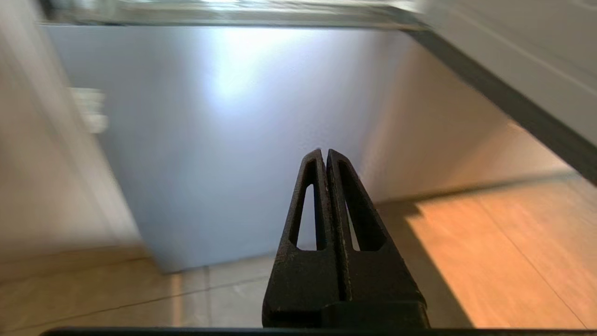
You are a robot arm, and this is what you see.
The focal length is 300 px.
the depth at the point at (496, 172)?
The point at (496, 172) sits about 49.8 inches away.
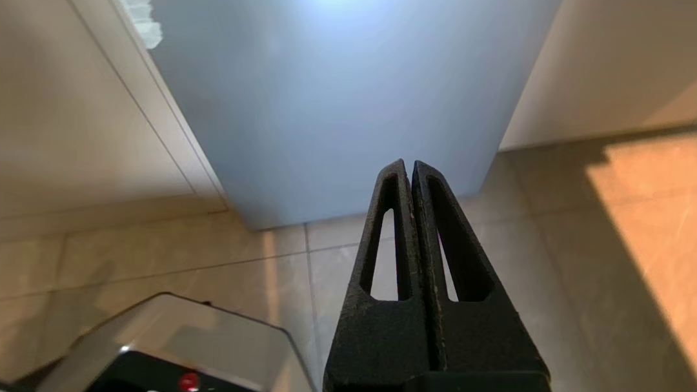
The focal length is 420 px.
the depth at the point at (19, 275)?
The point at (19, 275) sits about 41.4 inches away.
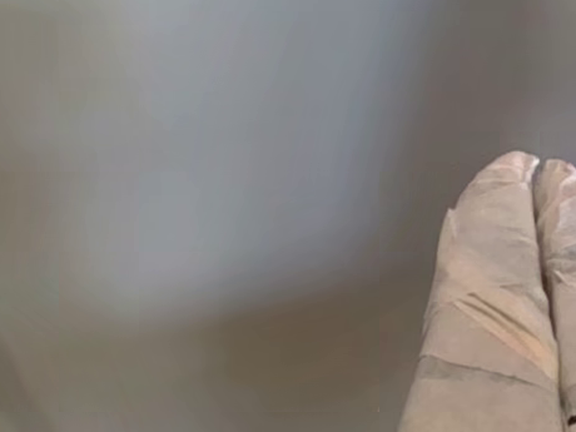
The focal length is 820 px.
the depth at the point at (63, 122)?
The point at (63, 122) sits about 17.5 inches away.
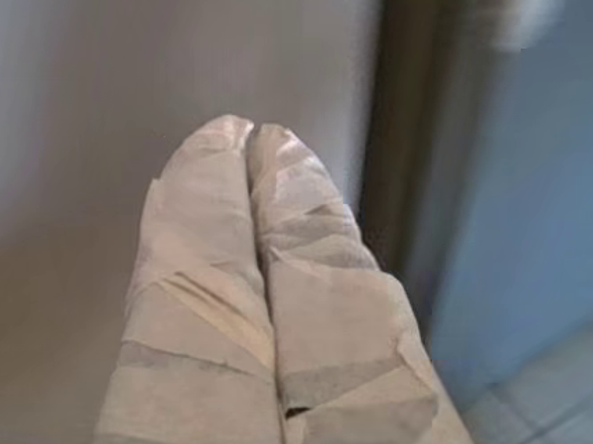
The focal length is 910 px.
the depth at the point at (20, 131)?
The point at (20, 131) sits about 19.4 inches away.
